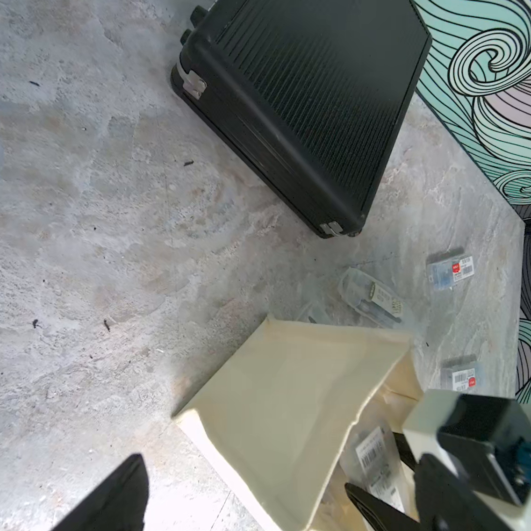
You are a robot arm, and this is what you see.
> Forward gap along the gripper's axis between gripper tips and the black briefcase at <297, 75>?
A: 2723 mm B: 570 mm C: 260 mm D: 1245 mm
C
> which way to nudge the arm for the black briefcase at <297, 75>, left or right
A: right B: left
A
> In the gripper frame, how far must I translate up or down so I'm aligned with the black briefcase at <297, 75>?
A: 119 mm up B: 119 mm down
A
